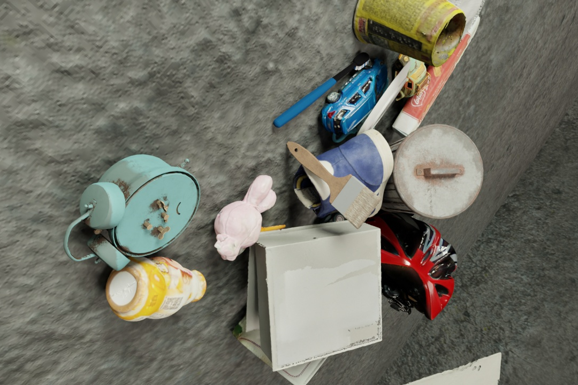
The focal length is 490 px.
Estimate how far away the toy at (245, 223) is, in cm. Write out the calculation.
Opposite edges: (214, 246), (274, 191)
Real size parallel to the image plane ~ 9.7 cm
Size in pixels = sqrt((274 - 214)**2 + (246 - 191)**2) = 81 px
Distance = focal length * real size / size in pixels = 490 * 9.7 / 81 = 58.7 cm
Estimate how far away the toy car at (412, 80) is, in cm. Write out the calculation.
Opposite edges: (400, 54), (400, 100)
Real size parallel to the image plane ~ 7.1 cm
Size in pixels = 100 - 54 = 46 px
Distance = focal length * real size / size in pixels = 490 * 7.1 / 46 = 75.6 cm
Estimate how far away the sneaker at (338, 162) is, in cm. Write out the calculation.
Opposite edges: (295, 173), (391, 173)
Real size parallel to the image plane ~ 14.0 cm
Size in pixels = 391 - 295 = 96 px
Distance = focal length * real size / size in pixels = 490 * 14.0 / 96 = 71.5 cm
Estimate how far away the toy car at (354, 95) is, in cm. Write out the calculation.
Opposite edges: (382, 61), (327, 131)
Real size parallel to the image plane ~ 12.0 cm
Size in pixels = sqrt((382 - 327)**2 + (131 - 61)**2) = 89 px
Distance = focal length * real size / size in pixels = 490 * 12.0 / 89 = 66.1 cm
